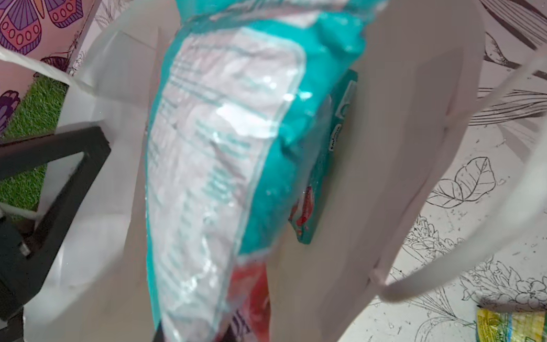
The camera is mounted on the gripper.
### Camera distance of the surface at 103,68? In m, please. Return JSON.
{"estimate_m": 0.165}

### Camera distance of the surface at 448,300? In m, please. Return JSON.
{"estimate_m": 0.383}

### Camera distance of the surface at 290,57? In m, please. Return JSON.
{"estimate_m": 0.063}

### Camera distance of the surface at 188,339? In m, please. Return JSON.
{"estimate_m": 0.070}

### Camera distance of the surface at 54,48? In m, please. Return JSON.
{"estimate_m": 0.538}

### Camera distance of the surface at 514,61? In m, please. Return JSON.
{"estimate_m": 0.385}

